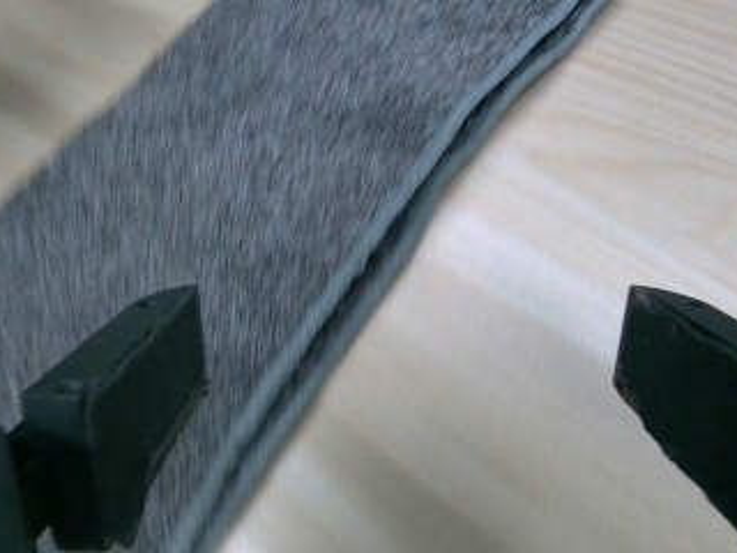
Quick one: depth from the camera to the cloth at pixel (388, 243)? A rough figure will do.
about 17 centimeters
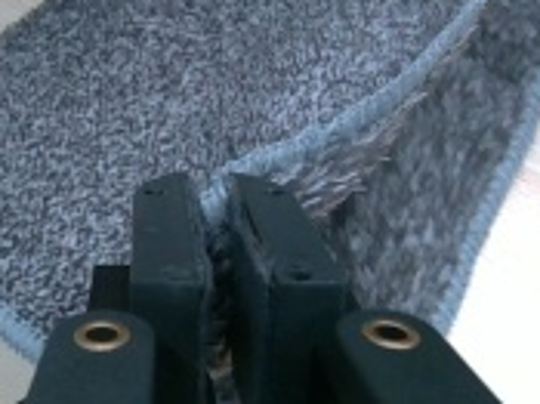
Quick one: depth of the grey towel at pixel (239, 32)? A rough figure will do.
about 19 centimeters
